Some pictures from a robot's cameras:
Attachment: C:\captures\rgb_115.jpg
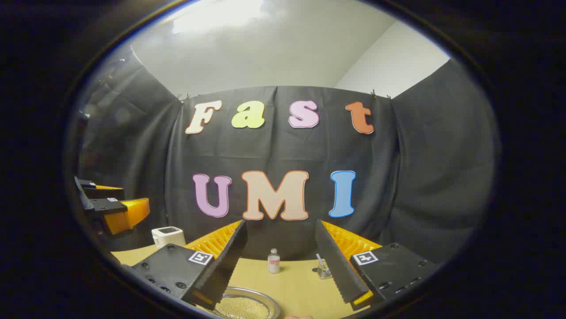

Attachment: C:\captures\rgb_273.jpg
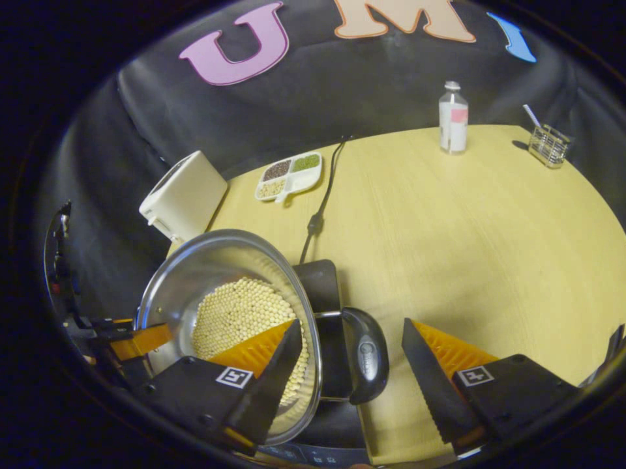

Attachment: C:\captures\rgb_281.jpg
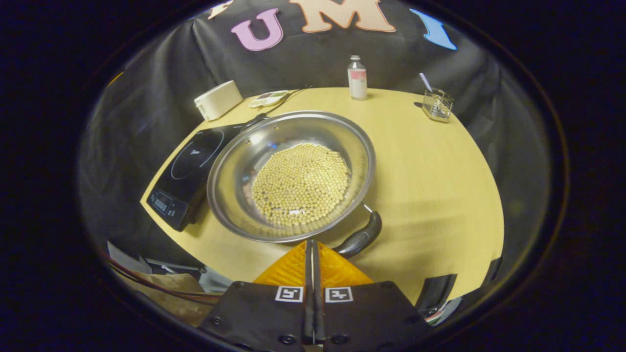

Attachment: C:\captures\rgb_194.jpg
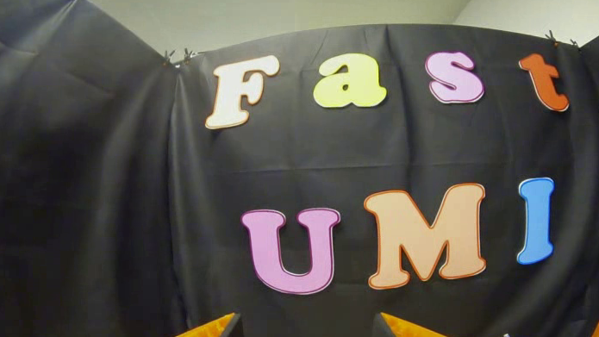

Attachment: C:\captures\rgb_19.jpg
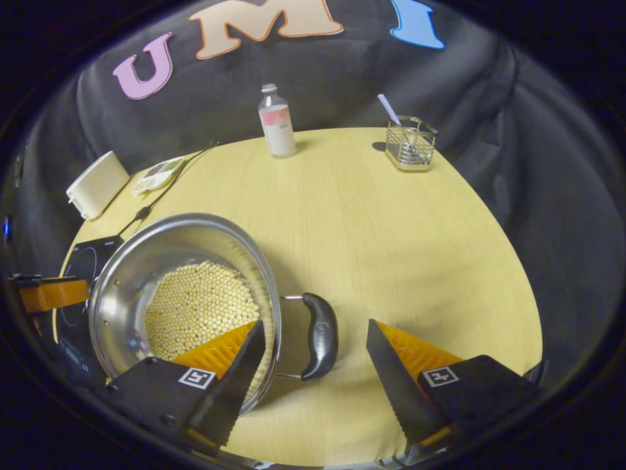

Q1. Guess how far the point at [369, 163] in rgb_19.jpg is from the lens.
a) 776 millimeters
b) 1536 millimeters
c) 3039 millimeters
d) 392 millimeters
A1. d) 392 millimeters

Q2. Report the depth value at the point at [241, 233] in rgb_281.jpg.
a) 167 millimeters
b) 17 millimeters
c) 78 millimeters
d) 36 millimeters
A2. a) 167 millimeters

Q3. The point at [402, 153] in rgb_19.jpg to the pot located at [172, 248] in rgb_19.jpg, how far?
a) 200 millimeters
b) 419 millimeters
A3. b) 419 millimeters

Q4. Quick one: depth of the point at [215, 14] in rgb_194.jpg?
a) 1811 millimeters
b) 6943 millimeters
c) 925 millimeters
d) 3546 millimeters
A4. a) 1811 millimeters

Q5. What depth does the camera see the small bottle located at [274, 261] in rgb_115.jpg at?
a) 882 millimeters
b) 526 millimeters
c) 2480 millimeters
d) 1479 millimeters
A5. b) 526 millimeters

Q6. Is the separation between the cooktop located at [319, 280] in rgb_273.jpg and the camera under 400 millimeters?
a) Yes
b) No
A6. a) Yes

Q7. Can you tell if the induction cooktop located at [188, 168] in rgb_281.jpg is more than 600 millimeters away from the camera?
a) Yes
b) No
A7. b) No

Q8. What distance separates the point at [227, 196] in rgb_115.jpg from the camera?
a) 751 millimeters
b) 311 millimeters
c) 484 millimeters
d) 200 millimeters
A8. a) 751 millimeters

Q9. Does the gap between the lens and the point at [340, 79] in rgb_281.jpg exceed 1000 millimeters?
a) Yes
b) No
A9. b) No

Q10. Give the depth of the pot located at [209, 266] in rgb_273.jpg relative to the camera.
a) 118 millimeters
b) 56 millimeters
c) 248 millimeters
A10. c) 248 millimeters

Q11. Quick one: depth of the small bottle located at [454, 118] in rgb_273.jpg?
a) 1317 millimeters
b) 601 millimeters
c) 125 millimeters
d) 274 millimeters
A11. d) 274 millimeters

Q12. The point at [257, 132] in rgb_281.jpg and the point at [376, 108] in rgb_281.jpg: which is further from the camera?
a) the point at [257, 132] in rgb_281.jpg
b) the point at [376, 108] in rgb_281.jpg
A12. b) the point at [376, 108] in rgb_281.jpg

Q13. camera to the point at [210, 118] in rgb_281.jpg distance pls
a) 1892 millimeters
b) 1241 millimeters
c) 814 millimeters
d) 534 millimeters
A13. d) 534 millimeters

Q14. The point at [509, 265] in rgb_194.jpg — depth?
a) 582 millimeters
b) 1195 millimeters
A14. a) 582 millimeters

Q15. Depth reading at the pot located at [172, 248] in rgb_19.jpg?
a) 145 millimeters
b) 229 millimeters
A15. b) 229 millimeters

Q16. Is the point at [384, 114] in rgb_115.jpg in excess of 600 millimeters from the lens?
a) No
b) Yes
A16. b) Yes

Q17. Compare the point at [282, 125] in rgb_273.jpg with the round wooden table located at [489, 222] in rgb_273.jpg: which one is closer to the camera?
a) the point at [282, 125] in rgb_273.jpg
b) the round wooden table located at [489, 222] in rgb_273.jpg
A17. b) the round wooden table located at [489, 222] in rgb_273.jpg

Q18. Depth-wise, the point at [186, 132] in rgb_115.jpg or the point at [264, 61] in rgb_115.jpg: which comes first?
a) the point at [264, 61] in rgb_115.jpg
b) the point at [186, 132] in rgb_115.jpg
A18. b) the point at [186, 132] in rgb_115.jpg

